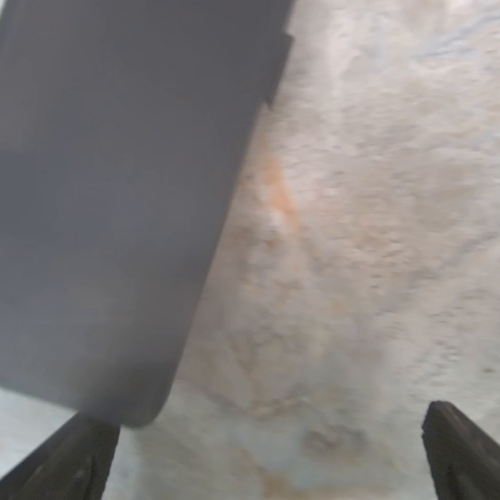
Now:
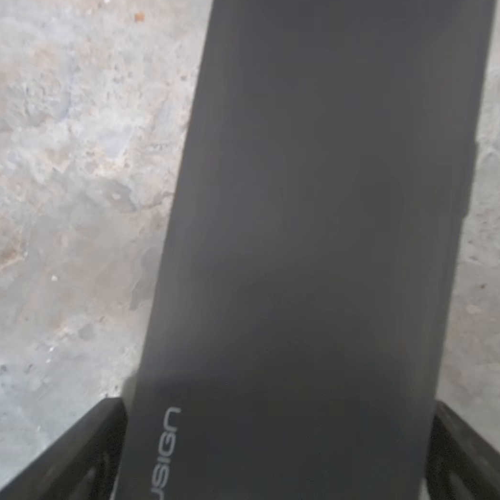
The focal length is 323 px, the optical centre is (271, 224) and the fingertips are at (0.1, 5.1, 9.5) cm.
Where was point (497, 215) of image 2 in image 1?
[359, 111]
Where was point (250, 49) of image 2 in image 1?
out of view
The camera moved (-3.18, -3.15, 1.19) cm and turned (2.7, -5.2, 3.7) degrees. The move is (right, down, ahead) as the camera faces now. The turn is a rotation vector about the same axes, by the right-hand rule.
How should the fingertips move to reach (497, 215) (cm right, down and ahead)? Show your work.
Same point in image 1: (359, 111)
Lens distortion: small
Corrected for the turn = (359, 111) rotated by (-2.7, 5.2, -3.7) degrees = (382, 118)
Parallax in x = 382 - 497 = -115 px
Pixels from centre = 382 - 271 = 111 px
Depth = (focal length · move right - pixels from centre · move ahead) / parallax = (323 · (-3.18) - 111 · 1.19) / (-115) = (-1027.14 - 132.09) / (-115) = -1159.23 / (-115) = 10.1 cm
Right of the camera = (x - centre x) · depth / focal length = (497 - 271) · 10.1 / 323 = 7.1 cm
Down from the camera = (y - centre y) · depth / focal length = (215 - 224) · 10.1 / 323 = -0.3 cm
Offset = (right, down, depth) - fingertips = (7.1, -0.3, 10.1) - (0.1, 5.1, 9.5) = (7.0, -5.4, 0.6) cm
Between the fingers? no
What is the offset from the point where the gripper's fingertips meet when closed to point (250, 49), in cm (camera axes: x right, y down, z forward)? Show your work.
Same point in image 1: out of view, so can't triangulate
Depth ≈ 9.4 cm
Right of the camera ≈ -0.6 cm
Down from the camera ≈ -4.8 cm
Offset = (right, down, depth) - fingertips = (-0.6, -4.8, 9.4) - (0.1, 5.1, 9.5) = (-0.7, -9.9, -0.1) cm
Between the fingers? no
